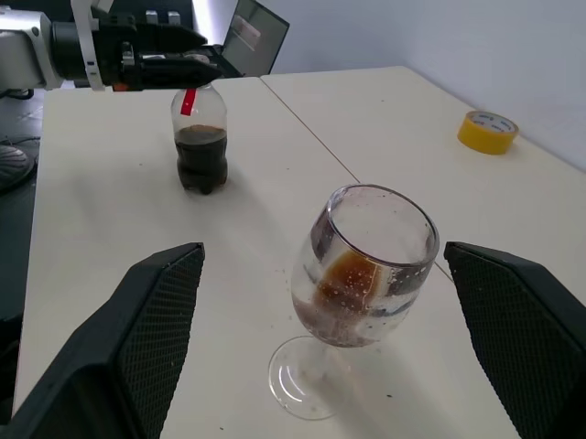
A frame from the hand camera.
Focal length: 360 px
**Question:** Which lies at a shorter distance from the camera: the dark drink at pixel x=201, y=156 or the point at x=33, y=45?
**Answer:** point at x=33, y=45

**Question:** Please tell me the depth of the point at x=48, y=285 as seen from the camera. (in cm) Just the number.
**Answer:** 32.8

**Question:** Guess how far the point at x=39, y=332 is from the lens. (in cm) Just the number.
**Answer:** 29.6

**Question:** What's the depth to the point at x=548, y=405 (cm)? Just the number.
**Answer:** 6.4

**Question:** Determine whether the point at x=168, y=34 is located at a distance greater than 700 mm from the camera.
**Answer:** no

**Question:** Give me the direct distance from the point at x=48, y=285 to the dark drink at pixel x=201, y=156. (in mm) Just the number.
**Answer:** 196

